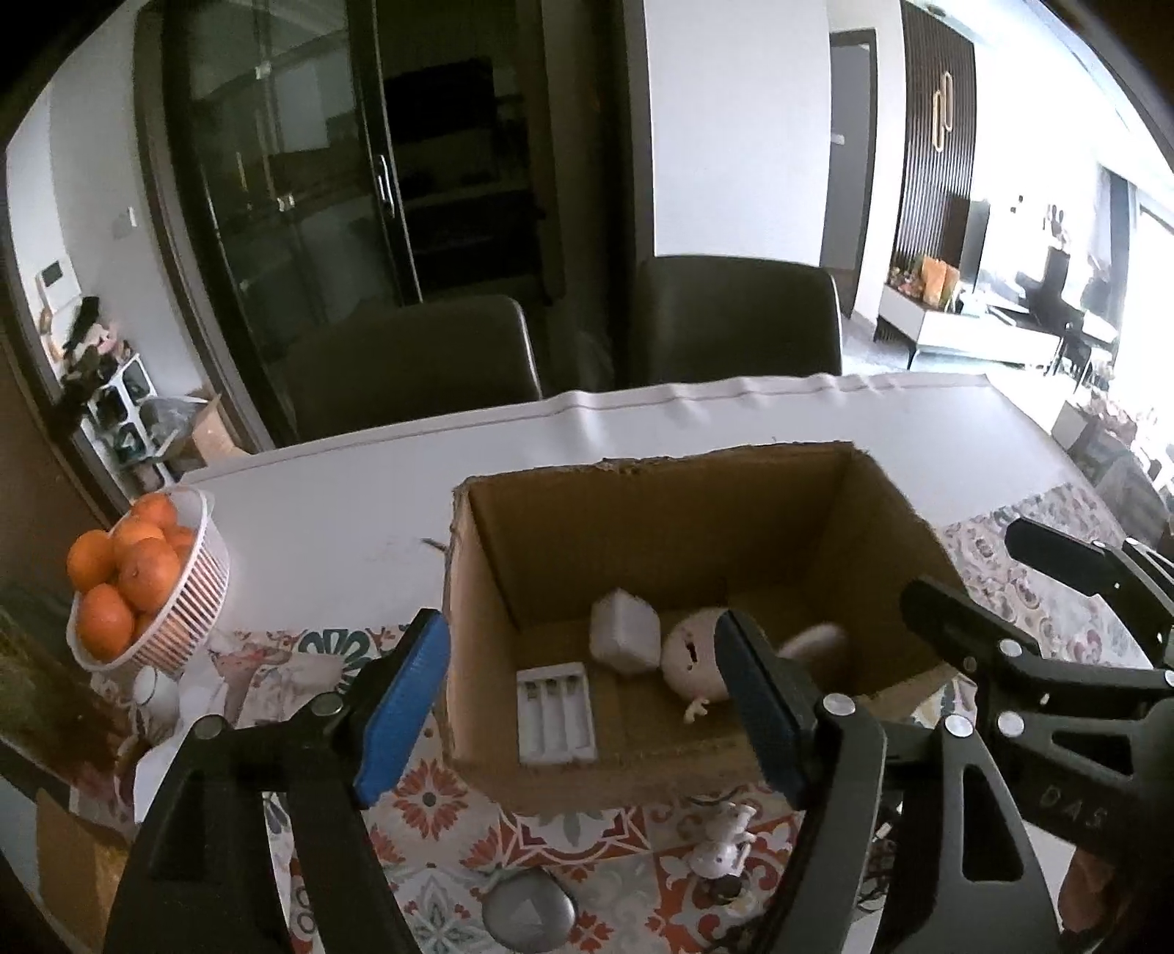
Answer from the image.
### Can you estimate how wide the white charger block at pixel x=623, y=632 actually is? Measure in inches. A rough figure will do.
about 2in

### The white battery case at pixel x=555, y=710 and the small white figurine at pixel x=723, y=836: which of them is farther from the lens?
the white battery case

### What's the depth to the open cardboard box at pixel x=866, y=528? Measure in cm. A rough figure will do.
about 23cm

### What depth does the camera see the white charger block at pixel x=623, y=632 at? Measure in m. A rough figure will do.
about 0.28m

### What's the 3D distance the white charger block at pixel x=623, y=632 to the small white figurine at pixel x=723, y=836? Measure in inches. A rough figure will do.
about 6in

